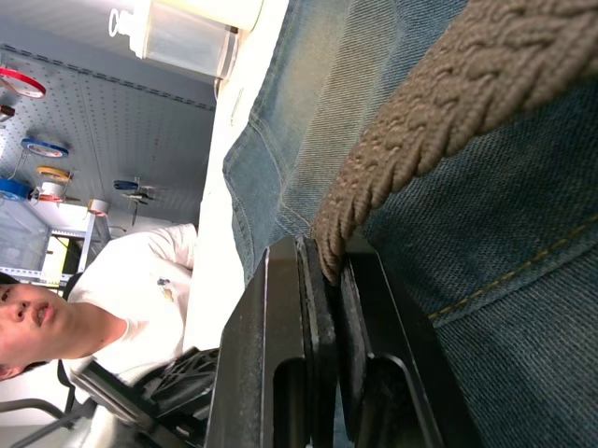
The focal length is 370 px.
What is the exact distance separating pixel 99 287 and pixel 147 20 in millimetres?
611

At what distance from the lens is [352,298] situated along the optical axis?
0.216 feet

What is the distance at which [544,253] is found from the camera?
0.270 feet

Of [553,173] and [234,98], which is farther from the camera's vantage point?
[234,98]

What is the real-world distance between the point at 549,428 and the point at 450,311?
32 mm

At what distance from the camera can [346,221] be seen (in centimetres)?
7.3

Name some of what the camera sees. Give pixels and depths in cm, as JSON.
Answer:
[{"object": "white shirt", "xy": [141, 289], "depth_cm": 83.5}, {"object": "pegboard wall", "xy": [103, 139], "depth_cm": 95.3}]

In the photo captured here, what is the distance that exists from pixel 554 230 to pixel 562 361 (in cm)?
2.8

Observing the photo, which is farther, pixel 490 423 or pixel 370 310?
pixel 490 423

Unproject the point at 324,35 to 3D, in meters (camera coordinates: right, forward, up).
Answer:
(0.018, 0.236, 0.121)

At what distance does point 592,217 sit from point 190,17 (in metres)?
0.557

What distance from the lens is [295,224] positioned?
0.176m

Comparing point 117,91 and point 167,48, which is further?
point 117,91

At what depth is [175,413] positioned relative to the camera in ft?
0.543

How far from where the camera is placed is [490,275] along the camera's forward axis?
0.299ft

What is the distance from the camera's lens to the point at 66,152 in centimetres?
101.6

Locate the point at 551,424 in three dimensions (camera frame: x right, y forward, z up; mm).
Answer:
(53, 75, -42)

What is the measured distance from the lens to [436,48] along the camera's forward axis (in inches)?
2.68
